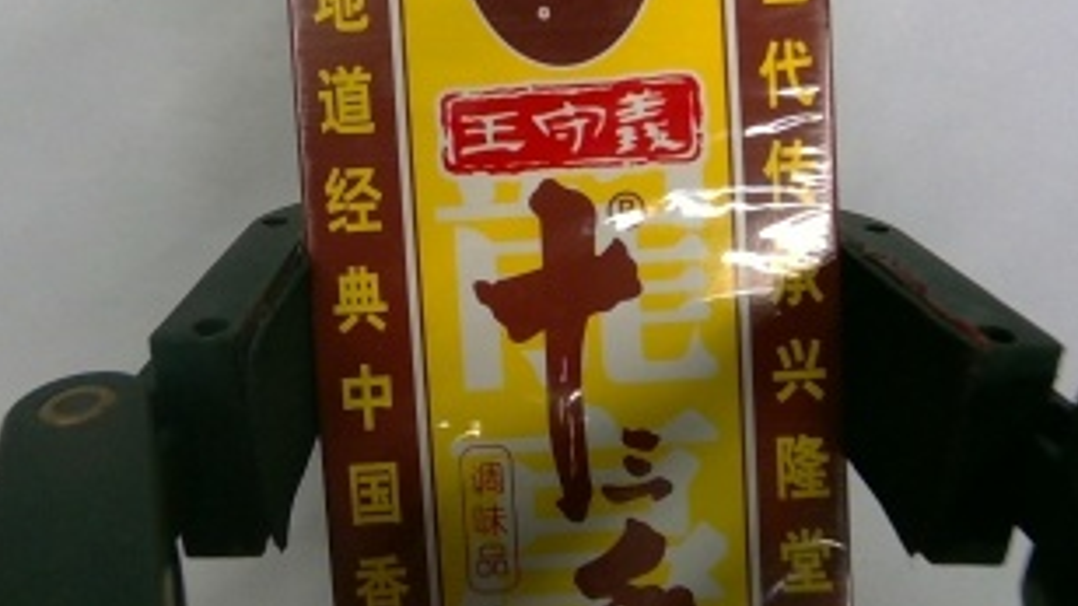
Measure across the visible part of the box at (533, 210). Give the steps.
Actual size ≈ 5.6 cm
Edges: (308, 219), (832, 199)
Size in pixels = √((832 − 308)² + (219 − 199)²) = 524 px
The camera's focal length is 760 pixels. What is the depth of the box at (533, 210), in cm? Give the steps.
Distance from the camera = focal length × actual size ÷ size in pixels = 760 × 5.6 ÷ 524 = 8.1 cm
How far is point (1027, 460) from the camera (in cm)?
6.7
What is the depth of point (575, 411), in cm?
8.1
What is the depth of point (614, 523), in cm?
8.2
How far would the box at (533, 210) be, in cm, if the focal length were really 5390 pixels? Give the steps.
Distance from the camera = focal length × actual size ÷ size in pixels = 5390 × 5.6 ÷ 524 = 57.6 cm
